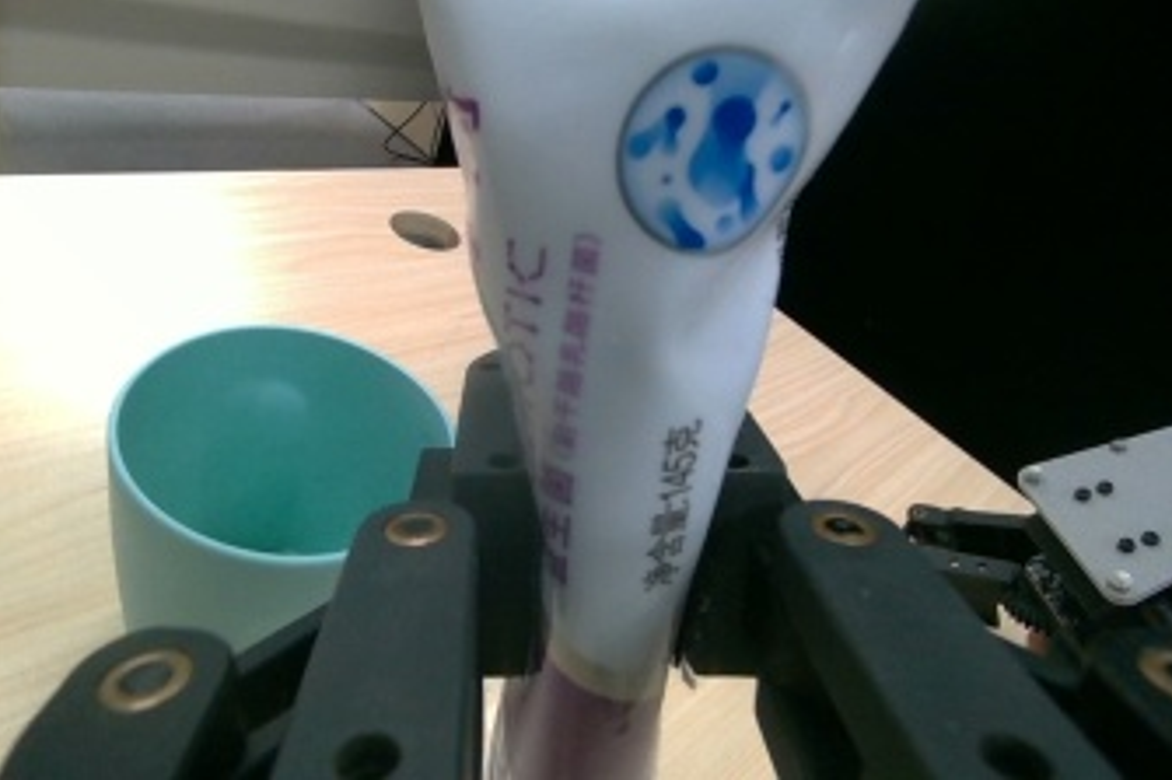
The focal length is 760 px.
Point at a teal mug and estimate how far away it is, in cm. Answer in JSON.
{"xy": [274, 424], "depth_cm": 24.4}
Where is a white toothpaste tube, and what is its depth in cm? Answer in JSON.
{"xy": [655, 64], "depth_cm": 4.9}
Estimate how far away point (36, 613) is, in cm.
23.8
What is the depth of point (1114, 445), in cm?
26.2
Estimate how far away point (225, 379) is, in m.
0.227
